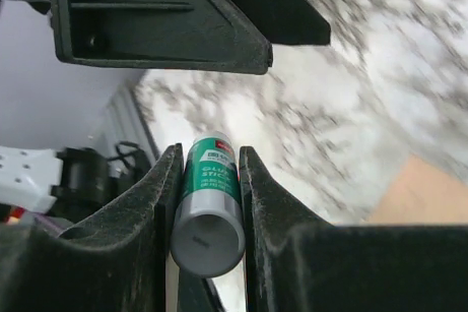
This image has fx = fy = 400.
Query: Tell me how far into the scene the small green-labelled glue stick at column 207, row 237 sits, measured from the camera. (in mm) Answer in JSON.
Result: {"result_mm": 103}
